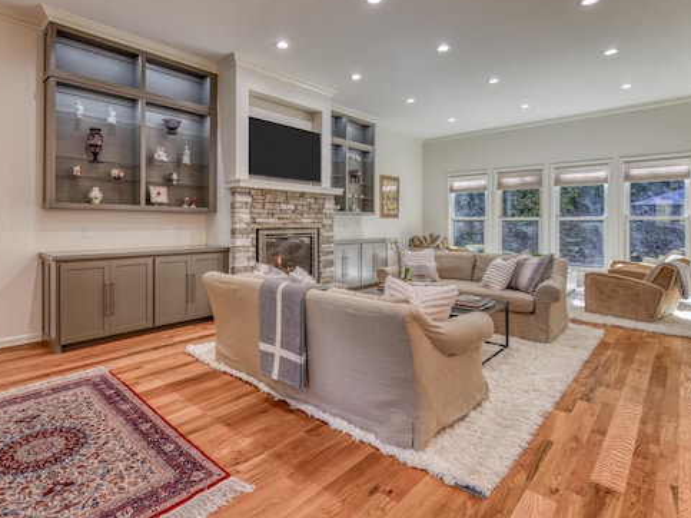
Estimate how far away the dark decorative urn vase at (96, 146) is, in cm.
395.7
